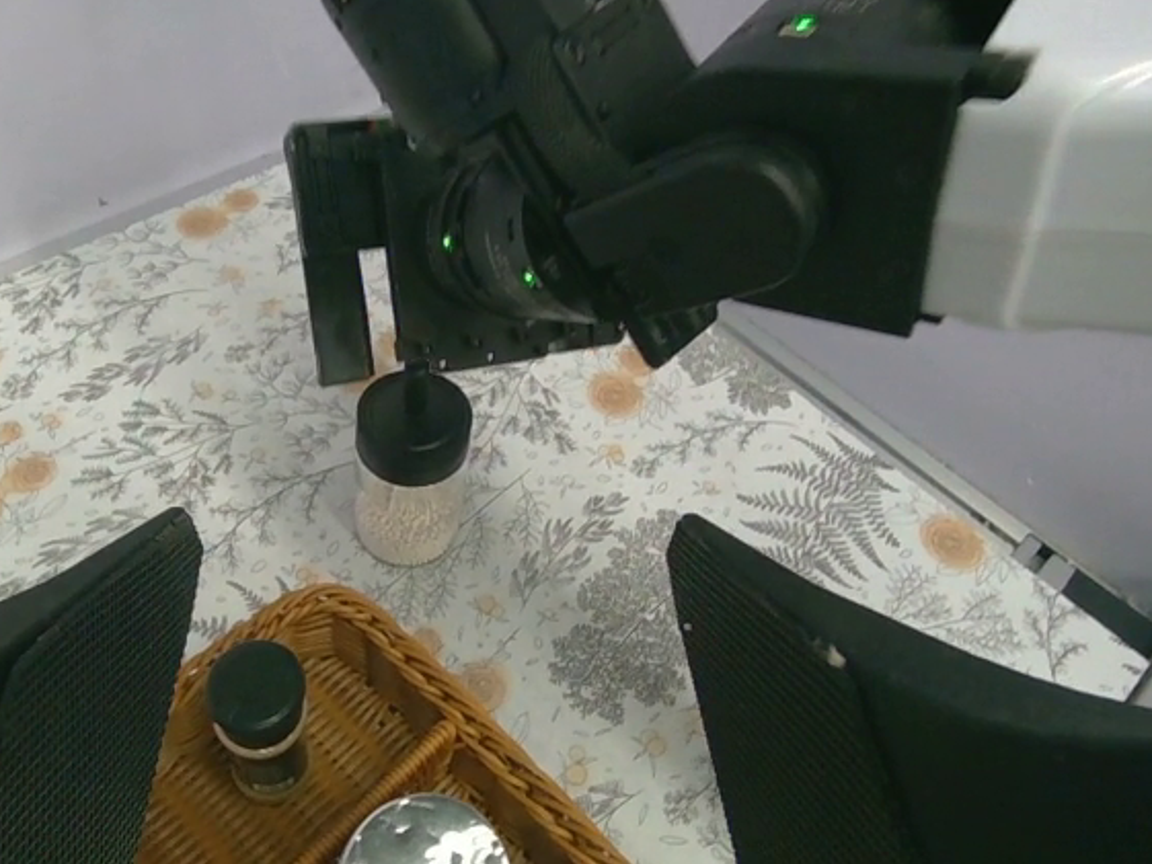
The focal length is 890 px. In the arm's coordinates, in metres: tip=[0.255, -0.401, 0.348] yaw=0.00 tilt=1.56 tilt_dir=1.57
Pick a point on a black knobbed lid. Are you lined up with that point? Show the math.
Black knobbed lid: pixel (411, 413)
Spot straight below the gripper: (393, 823)
Gap right in the image ≈ 0.003 m
Gap up in the image ≈ 0.213 m
Image right, in the arm's axes = (cos(yaw), sin(yaw)) = (cos(0.00), sin(0.00)) = (1.000, 0.000)
Image up, in the arm's axes = (-sin(yaw), cos(yaw)) = (0.000, 1.000)
Move = gap right * image right + gap up * image up = 0.003 * (1.000, 0.000) + 0.213 * (0.000, 1.000) = (0.003, 0.213) m
Target = tip + move = (0.255, -0.401) + (0.003, 0.213) = (0.258, -0.188) m
Distance to move = sqrt(0.003^2 + 0.213^2) = 0.213 m
Lined up (within 0.02 m)? 0.213 >= 0.02, so no
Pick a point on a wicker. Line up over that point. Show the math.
Wicker: pixel (405, 715)
Spot straight below the gripper: (393, 823)
Gap right in the image ≈ 0.008 m
Gap up in the image ≈ 0.089 m
Image right, in the arm's axes = (cos(yaw), sin(yaw)) = (cos(0.00), sin(0.00)) = (1.000, 0.000)
Image up, in the arm's axes = (-sin(yaw), cos(yaw)) = (0.000, 1.000)
Move = gap right * image right + gap up * image up = 0.008 * (1.000, 0.000) + 0.089 * (0.000, 1.000) = (0.008, 0.089) m
Target = tip + move = (0.255, -0.401) + (0.008, 0.089) = (0.263, -0.312) m
Distance to move = sqrt(0.008^2 + 0.089^2) = 0.089 m
Lined up to begin with (within 0.02 m)? 0.089 >= 0.02, so no
